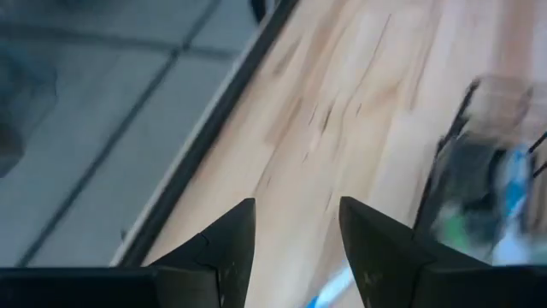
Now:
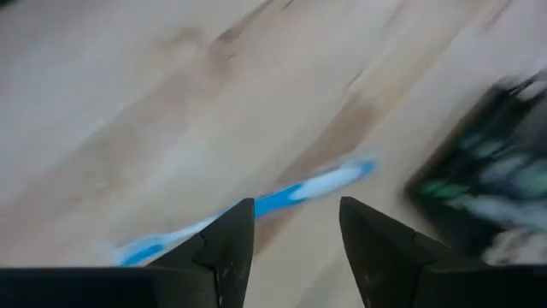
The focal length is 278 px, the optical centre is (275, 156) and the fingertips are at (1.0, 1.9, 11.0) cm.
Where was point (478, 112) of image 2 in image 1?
[440, 162]
